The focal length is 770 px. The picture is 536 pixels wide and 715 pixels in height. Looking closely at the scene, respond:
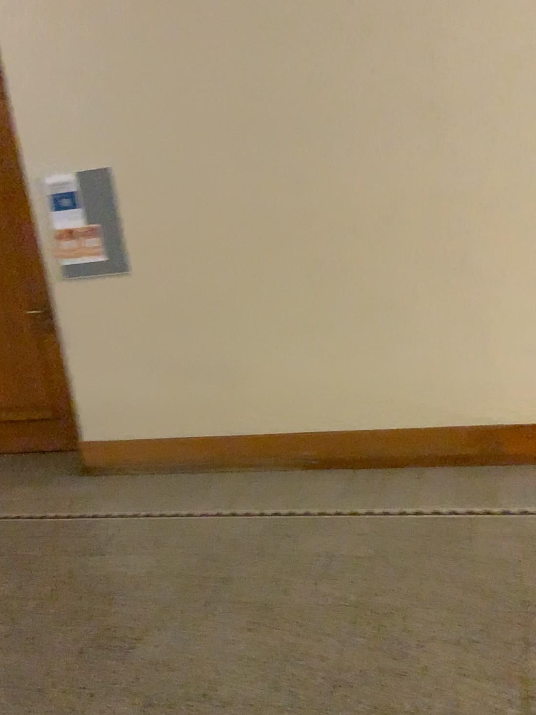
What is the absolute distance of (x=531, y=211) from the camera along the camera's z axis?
3796 mm

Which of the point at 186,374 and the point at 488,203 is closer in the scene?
the point at 488,203

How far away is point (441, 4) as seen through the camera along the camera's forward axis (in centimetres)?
372

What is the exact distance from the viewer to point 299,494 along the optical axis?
13.5ft

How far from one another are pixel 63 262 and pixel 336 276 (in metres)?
1.67

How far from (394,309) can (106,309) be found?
1.74 meters

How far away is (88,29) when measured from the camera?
432cm

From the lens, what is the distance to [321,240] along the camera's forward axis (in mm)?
4181

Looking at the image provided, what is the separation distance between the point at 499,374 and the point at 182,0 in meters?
2.56

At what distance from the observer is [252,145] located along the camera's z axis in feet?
13.7

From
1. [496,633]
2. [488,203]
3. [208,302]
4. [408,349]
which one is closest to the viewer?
[496,633]

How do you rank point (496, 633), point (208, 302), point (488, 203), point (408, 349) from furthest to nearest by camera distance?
point (208, 302)
point (408, 349)
point (488, 203)
point (496, 633)

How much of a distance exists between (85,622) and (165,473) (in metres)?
1.65

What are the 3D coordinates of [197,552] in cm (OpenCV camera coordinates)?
(-33, 91, 358)

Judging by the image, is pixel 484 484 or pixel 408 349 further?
pixel 408 349

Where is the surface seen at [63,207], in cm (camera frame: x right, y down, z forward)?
(-120, -87, 458)

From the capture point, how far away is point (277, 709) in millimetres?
2386

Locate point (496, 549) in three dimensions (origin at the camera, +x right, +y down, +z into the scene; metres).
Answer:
(0.96, 0.81, 3.20)

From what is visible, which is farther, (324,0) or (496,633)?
(324,0)

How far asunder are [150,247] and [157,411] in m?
0.99

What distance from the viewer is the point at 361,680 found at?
2471mm

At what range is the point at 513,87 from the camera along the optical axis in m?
3.70

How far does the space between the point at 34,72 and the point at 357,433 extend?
2760mm
